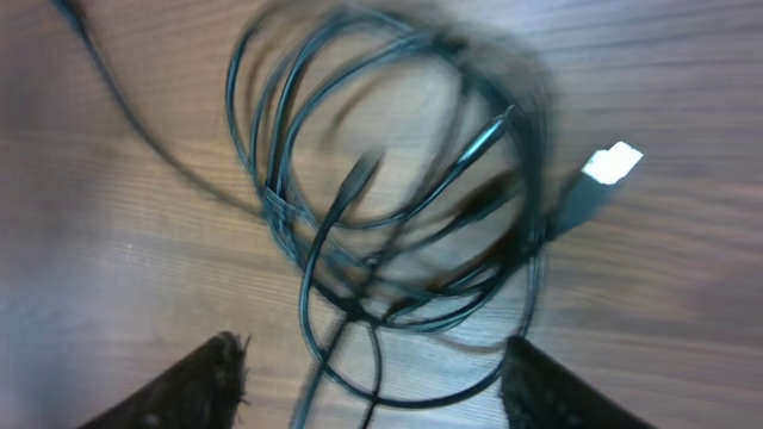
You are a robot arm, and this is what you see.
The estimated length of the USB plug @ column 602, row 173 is 5.1 cm.
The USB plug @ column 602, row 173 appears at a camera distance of 17.4 cm.
